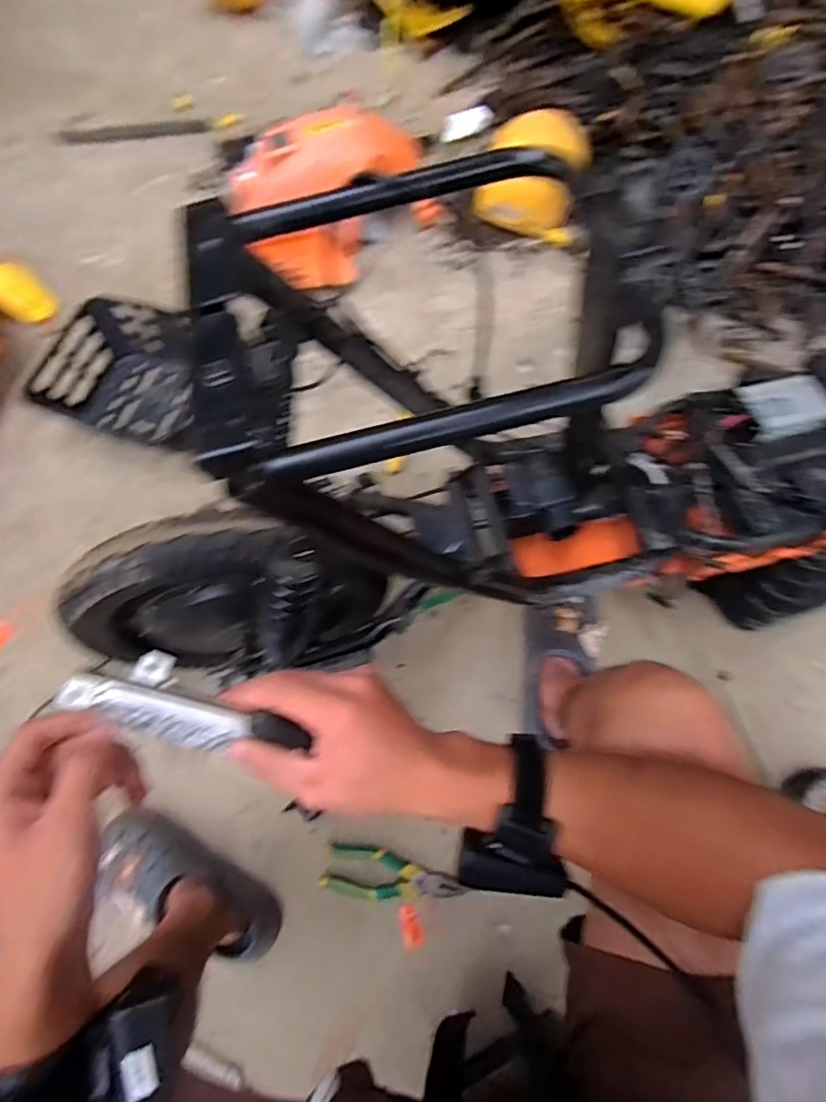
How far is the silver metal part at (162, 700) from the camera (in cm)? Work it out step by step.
Opposite edges: (75, 674), (312, 745)
True span across the view ≈ 15.2 cm
Apparent span = √((312 − 75)² + (745 − 674)²) = 247 px
Focal length ≈ 530 px
Depth = focal length × true span / apparent span = 530 × 15.2 / 247 = 32.6 cm
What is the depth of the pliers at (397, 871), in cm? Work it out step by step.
Opposite edges: (329, 852), (466, 889)
True span across the view ≈ 19.6 cm
Apparent span = √((466 − 329)² + (889 − 852)²) = 142 px
Depth = focal length × true span / apparent span = 530 × 19.6 / 142 = 73.2 cm
